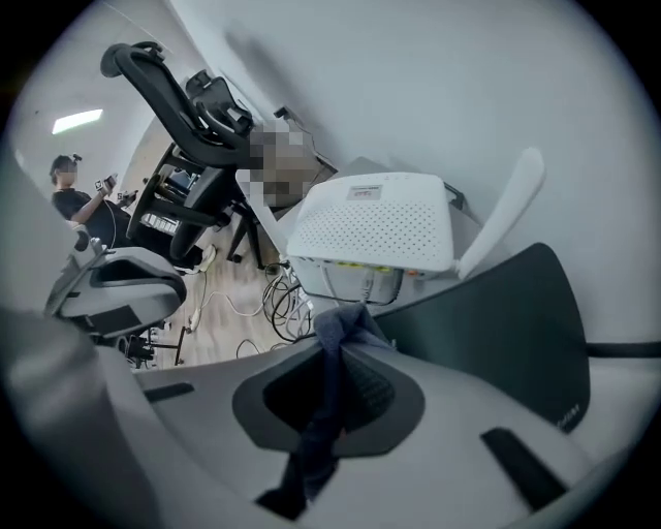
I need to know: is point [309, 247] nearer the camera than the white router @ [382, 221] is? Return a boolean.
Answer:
false
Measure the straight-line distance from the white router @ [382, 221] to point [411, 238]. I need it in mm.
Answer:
roughly 33 mm
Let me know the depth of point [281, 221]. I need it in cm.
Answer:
roughly 27.5 cm
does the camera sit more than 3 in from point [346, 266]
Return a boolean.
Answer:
true
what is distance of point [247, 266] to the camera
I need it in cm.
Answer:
roughly 93.1 cm
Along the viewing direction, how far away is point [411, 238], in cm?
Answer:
roughly 13.2 cm
